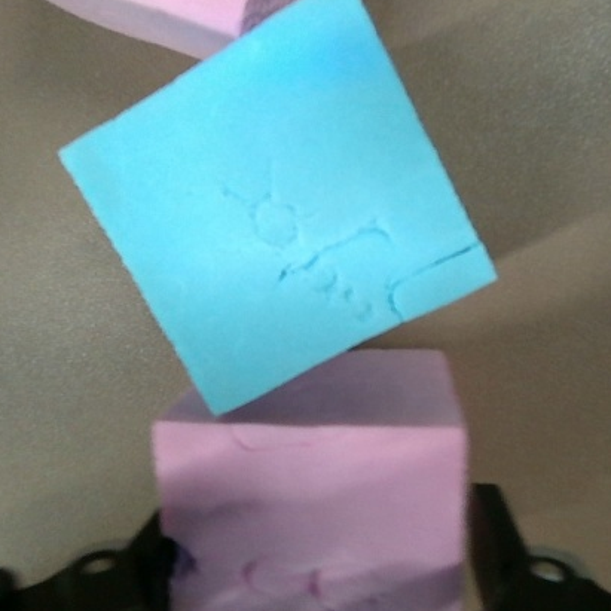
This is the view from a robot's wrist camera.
Set the gripper width for the light blue block at (272, 198): how wide is it, in m? A rough figure will do. -> 0.06
What is the distance between the camera and the light blue block at (272, 198), in m? A rough figure will do. -> 0.11
What's the camera depth reading for the pale pink block at (312, 503), in m? A rough figure will do. -> 0.11
